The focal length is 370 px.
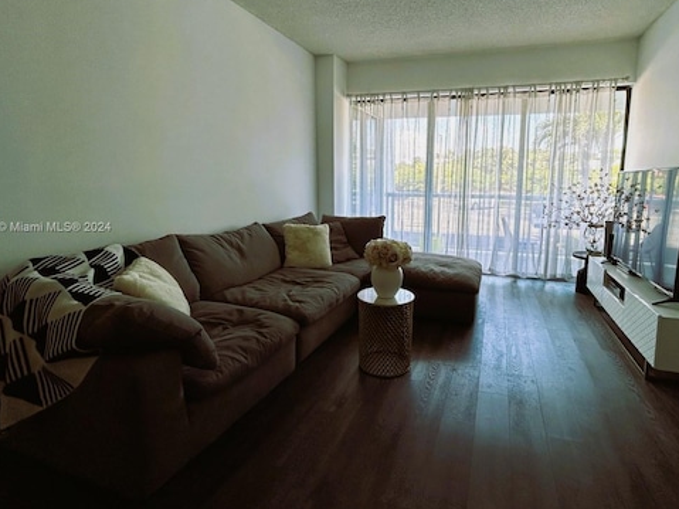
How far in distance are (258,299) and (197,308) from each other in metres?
0.35

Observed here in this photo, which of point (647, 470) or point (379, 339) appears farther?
point (379, 339)

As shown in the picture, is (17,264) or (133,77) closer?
(17,264)

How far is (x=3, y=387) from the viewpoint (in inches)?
64.6

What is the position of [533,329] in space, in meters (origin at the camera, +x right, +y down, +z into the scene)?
(1.56, 0.59, 2.83)

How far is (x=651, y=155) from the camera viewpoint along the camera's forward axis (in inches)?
118

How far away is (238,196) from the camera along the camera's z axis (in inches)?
135

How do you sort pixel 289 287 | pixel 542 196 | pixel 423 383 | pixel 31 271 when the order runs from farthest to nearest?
pixel 542 196 > pixel 289 287 > pixel 423 383 > pixel 31 271

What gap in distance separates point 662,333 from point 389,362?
1564 mm

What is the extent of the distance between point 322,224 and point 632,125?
344 cm

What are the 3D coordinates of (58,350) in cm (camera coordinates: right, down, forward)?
(-96, 33, 146)

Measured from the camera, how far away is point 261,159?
366 cm

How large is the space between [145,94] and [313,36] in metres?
2.05

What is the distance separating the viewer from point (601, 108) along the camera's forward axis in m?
3.62

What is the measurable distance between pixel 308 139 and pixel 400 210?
1444 mm

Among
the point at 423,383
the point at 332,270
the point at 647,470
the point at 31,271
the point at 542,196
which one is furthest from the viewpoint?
the point at 542,196

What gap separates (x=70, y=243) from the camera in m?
2.18

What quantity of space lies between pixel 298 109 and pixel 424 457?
3674mm

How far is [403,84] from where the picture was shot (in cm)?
439

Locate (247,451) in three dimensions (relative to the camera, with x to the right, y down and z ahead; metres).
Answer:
(-0.39, 0.86, 1.77)

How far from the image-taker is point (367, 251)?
2311 millimetres

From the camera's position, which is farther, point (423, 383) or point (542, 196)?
point (542, 196)

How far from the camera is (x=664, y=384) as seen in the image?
202 cm
